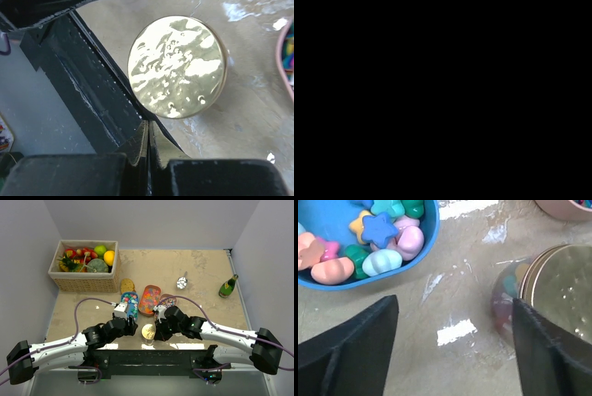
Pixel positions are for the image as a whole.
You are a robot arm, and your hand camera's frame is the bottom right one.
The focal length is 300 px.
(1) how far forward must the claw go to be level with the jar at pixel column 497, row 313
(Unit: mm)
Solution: 37
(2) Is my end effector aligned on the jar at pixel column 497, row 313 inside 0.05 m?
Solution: no
